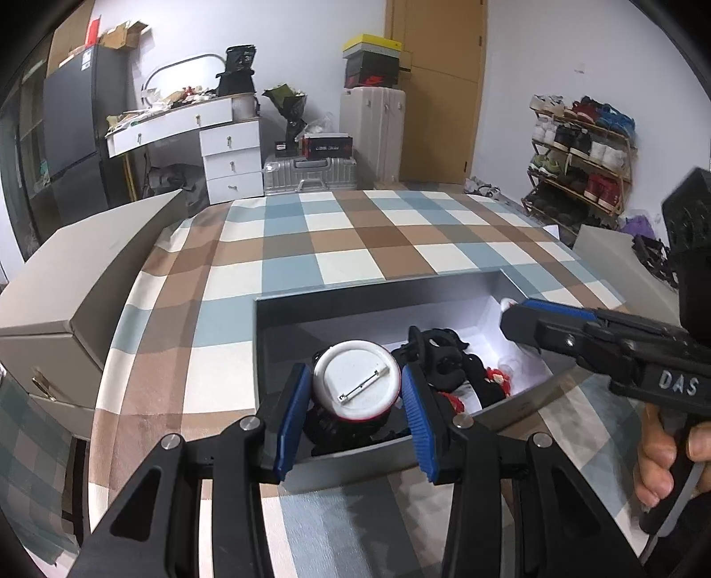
1. what is distance of the surface at 269,106 to the camera
1) 277 centimetres
2) 140 centimetres
3) 71 centimetres
2) 140 centimetres
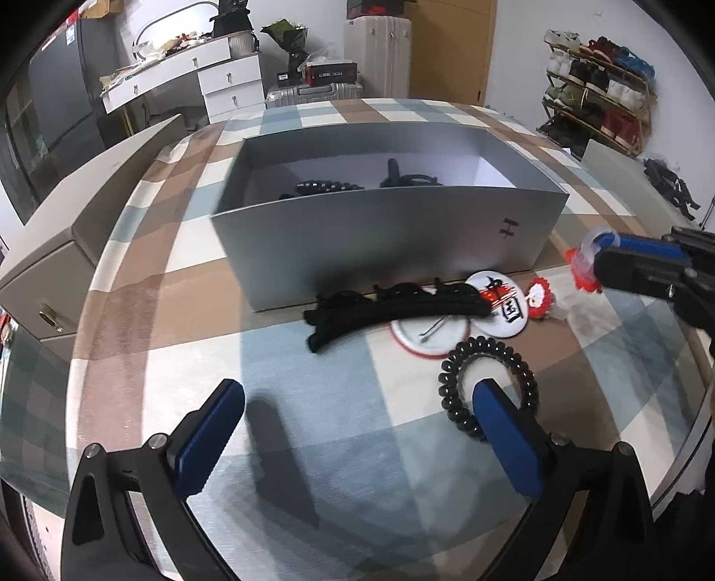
2. what is distance of the surface at 473,374 to the camera
1) 19 centimetres
2) 12 centimetres
2) 12 centimetres
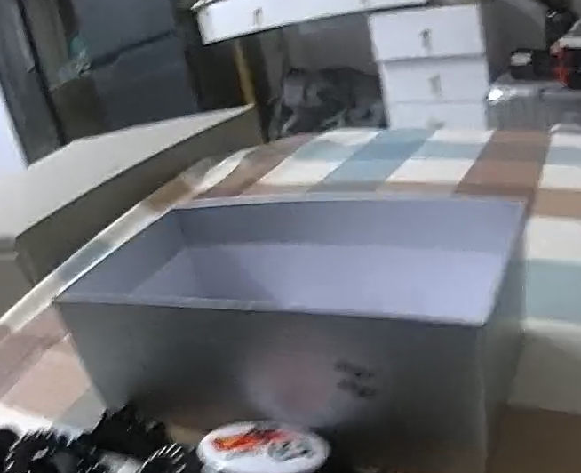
3. what is distance of the surface at 507,255 to the camera
1) 17 centimetres
2) 30 centimetres
3) 10 centimetres
4) 6 centimetres
1) 17 centimetres
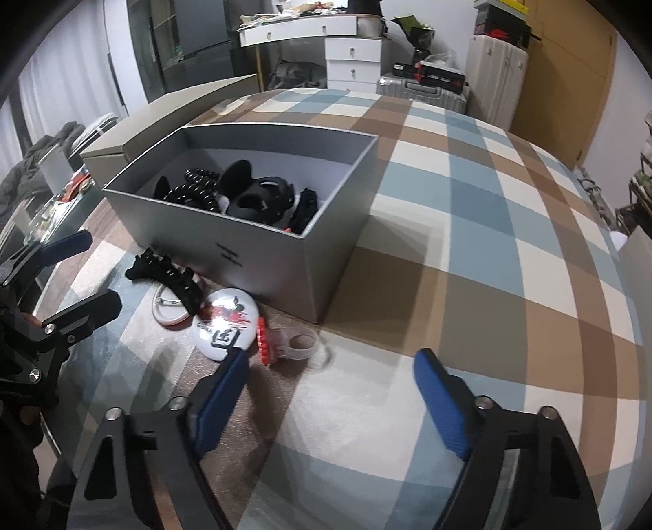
4. what is distance of the surface at 207,196 to the camera
1) 16 centimetres
2) 23 centimetres
3) 34 centimetres
1) 16 centimetres
